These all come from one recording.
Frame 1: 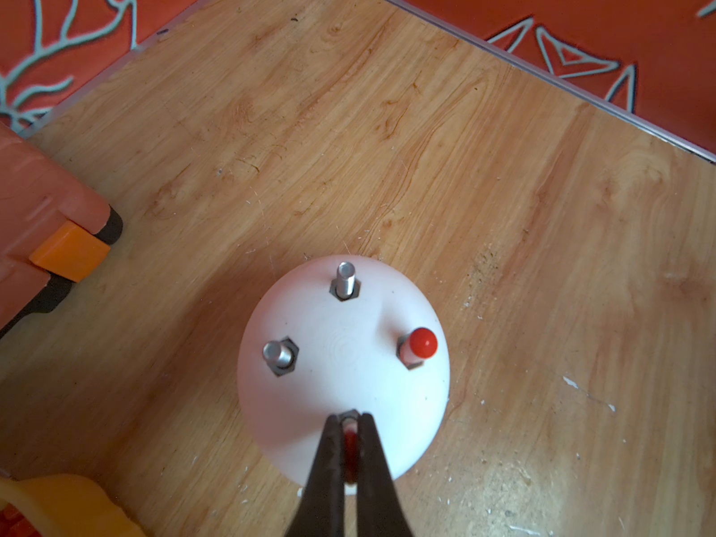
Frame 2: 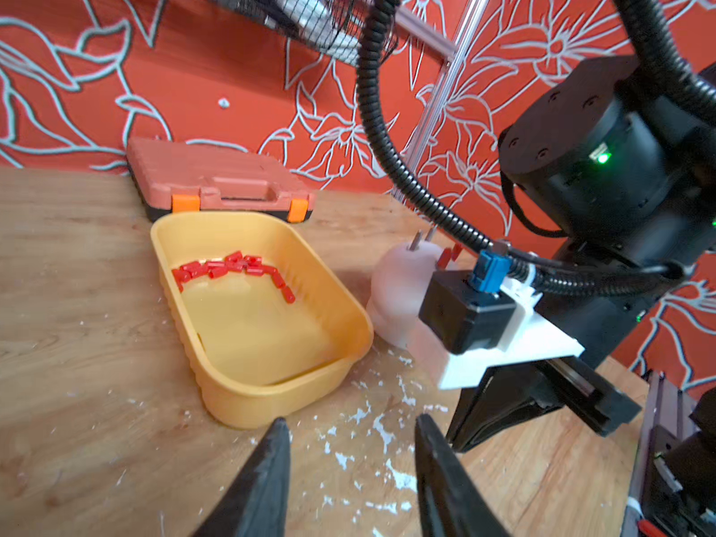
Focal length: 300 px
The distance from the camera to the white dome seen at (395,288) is 0.36m.
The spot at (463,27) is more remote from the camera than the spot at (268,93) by 0.23m.
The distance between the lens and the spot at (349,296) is 0.34m.
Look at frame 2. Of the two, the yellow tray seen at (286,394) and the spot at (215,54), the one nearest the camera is the yellow tray seen at (286,394).
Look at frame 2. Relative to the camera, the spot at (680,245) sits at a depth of 0.16m.
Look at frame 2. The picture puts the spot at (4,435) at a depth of 0.19m.
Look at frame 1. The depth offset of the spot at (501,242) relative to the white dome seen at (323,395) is 0.15m.
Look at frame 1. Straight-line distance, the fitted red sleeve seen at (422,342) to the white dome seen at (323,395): 0.05m.
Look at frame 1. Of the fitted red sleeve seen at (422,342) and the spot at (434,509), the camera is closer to the fitted red sleeve seen at (422,342).
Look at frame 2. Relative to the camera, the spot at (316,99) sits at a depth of 0.68m.
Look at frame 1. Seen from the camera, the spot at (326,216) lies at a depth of 0.28m.
